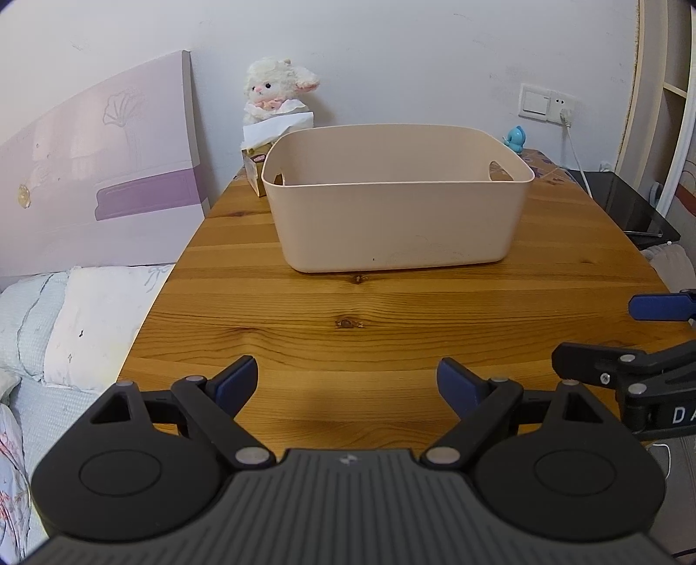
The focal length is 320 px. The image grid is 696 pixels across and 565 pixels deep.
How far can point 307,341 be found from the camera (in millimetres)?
305

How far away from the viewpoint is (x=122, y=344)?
2.151 ft

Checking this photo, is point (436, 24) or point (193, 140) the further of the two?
point (193, 140)

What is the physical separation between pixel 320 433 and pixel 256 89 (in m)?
0.616

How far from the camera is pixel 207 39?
1.768 ft

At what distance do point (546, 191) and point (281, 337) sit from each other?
0.546 m

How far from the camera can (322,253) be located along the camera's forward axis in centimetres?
33.8

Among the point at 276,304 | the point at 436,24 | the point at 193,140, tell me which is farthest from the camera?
the point at 193,140

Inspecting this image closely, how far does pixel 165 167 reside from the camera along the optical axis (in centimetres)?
66.0

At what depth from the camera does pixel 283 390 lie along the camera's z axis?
10.53 inches

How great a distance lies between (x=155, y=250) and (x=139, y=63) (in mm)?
525

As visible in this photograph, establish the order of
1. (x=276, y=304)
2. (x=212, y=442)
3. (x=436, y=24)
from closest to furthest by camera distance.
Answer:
(x=212, y=442) → (x=276, y=304) → (x=436, y=24)

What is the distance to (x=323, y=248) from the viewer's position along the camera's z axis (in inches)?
13.14

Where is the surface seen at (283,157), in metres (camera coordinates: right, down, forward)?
(-0.089, -0.173, 0.413)

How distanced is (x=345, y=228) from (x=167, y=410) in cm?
25.3

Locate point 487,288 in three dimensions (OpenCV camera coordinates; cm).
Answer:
(15.6, 0.5, 34.5)

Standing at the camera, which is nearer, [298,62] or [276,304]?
[276,304]

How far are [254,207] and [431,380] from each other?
0.388 metres

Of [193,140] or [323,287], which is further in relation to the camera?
[193,140]

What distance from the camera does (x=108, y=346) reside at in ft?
2.157

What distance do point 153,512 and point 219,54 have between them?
0.823 m

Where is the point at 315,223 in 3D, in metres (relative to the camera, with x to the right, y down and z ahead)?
(-0.033, -0.059, 0.309)

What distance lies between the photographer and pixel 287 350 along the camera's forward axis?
0.978 ft
